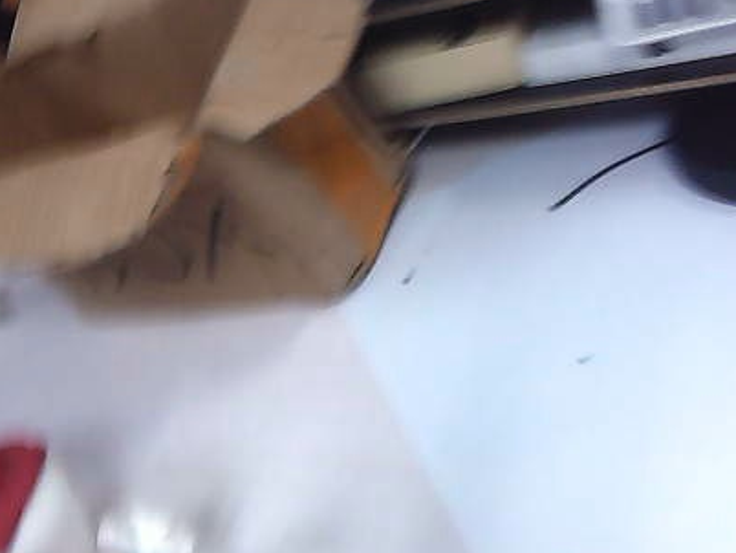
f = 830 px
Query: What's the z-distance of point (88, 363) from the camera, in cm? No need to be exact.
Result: 47cm
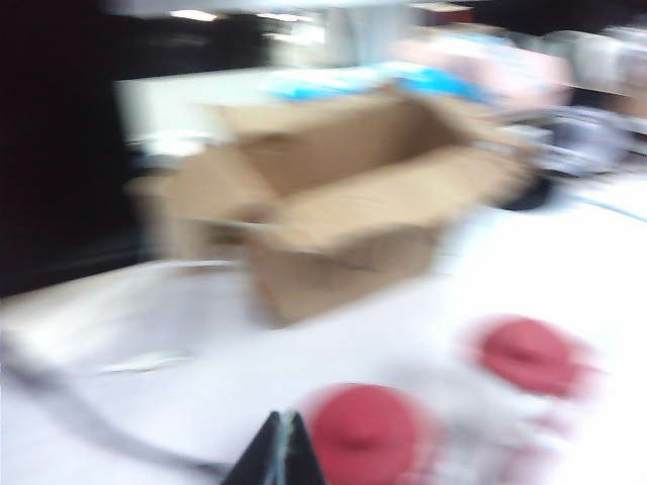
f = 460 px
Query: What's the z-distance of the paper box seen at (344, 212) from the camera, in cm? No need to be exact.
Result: 29cm
